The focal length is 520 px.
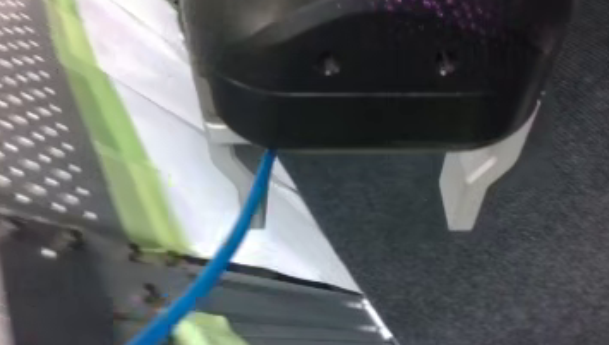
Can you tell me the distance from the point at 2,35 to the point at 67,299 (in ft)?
0.770

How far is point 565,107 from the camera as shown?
53.9 centimetres

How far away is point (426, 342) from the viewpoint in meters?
0.544

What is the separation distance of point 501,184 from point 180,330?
395 mm

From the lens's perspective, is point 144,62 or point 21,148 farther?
point 144,62

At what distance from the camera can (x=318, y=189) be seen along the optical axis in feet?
2.247

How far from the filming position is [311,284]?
484 mm

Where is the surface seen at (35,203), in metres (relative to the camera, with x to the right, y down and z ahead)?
(-0.139, 0.016, 0.273)

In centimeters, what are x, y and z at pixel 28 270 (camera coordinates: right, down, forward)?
(-12.1, 4.3, 23.2)

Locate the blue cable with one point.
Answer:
(206, 277)

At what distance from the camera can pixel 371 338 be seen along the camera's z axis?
1.680 feet

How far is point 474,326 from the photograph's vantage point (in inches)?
20.88

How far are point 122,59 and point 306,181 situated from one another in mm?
279

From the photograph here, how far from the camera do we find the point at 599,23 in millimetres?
540

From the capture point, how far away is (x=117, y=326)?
9.90 inches

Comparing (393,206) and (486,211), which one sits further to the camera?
(393,206)

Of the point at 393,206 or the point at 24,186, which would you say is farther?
the point at 393,206

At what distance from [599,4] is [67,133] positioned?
0.524 m
